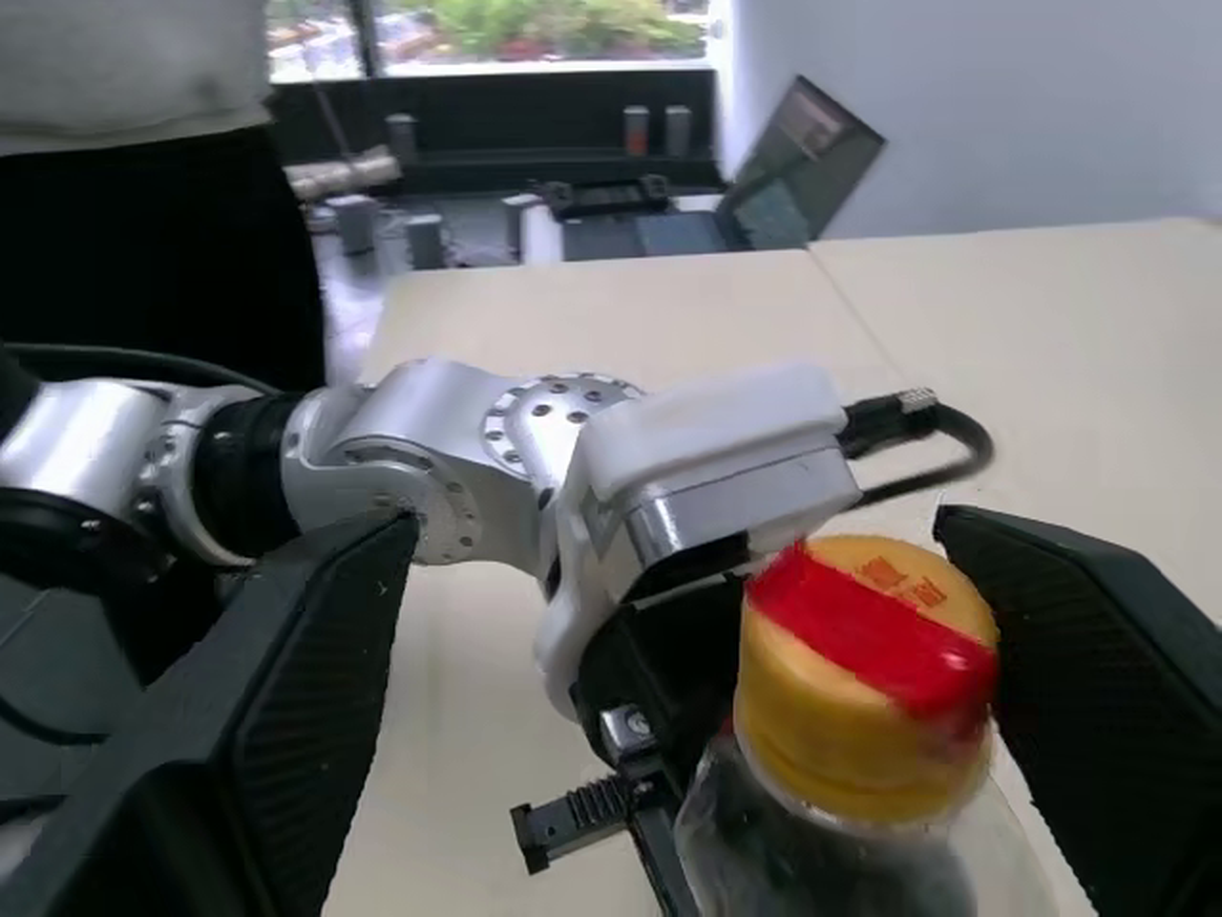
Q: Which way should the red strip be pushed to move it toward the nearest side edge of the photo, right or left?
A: right
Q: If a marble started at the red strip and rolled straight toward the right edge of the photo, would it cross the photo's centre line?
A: no
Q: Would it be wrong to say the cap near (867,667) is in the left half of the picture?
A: yes
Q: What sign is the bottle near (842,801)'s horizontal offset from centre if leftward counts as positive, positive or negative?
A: negative
